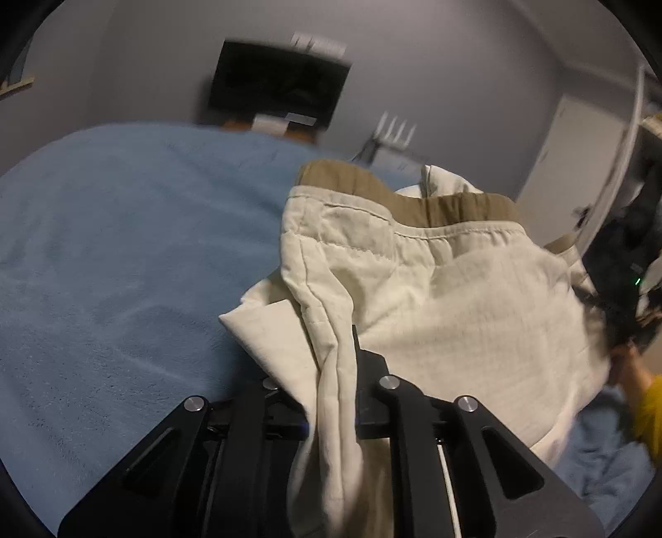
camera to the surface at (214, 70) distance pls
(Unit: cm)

107.0 cm

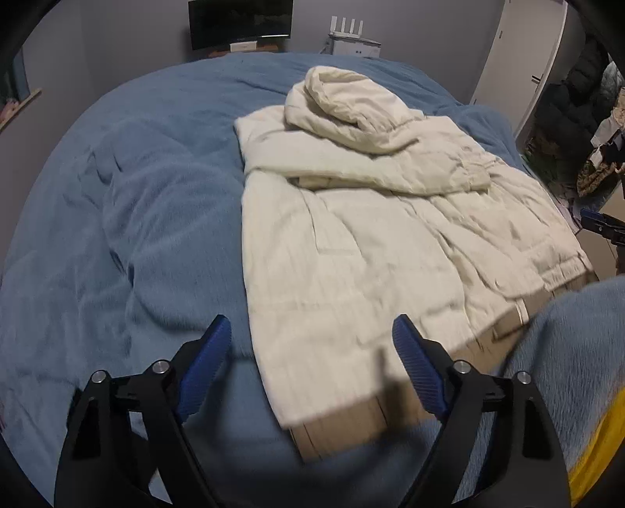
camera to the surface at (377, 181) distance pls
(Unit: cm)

34.0 cm

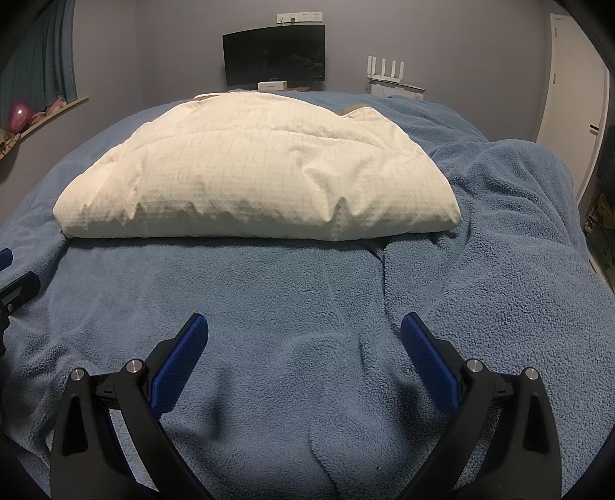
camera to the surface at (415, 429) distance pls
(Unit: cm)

11.1 cm

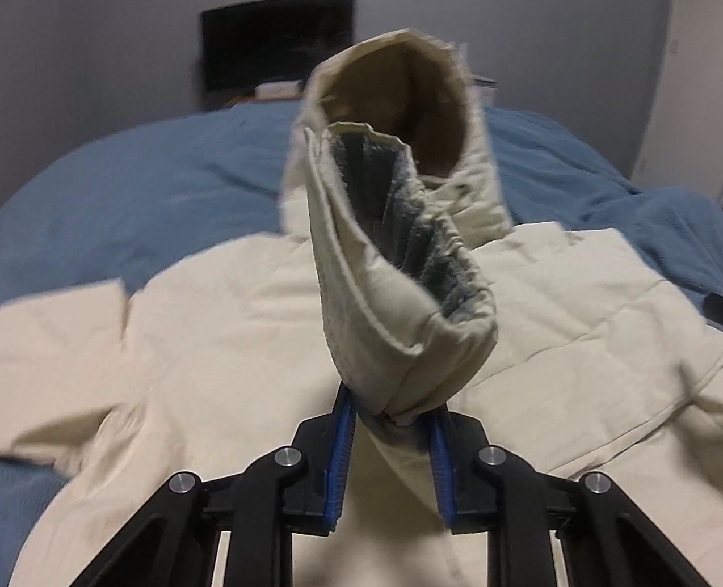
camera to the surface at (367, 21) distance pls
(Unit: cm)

127.3 cm

